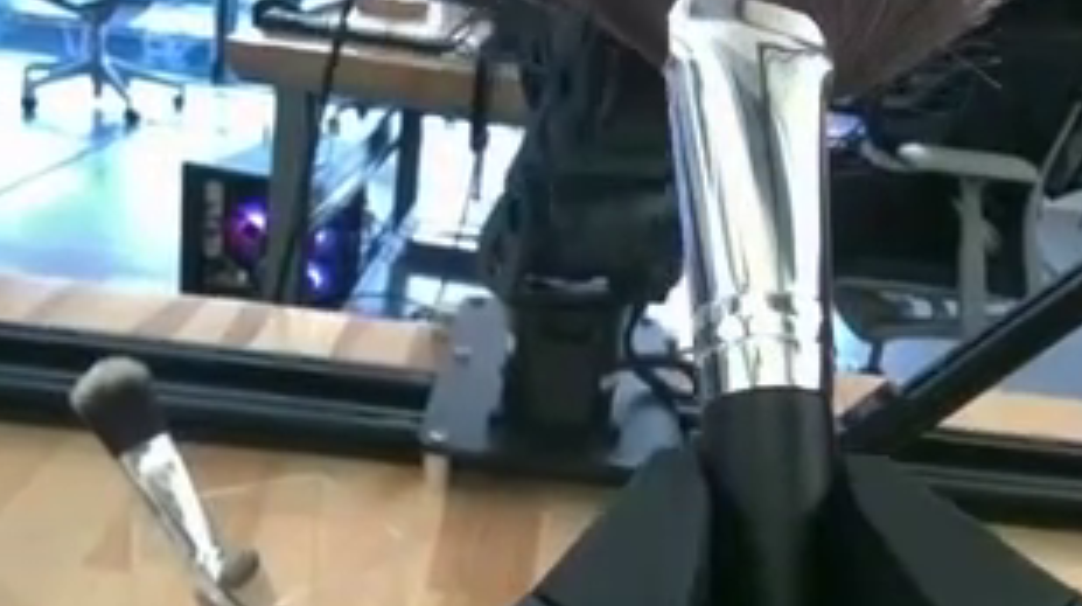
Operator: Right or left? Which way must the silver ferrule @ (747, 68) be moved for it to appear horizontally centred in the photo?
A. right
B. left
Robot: B.
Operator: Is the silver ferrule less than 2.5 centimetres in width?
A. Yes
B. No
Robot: A.
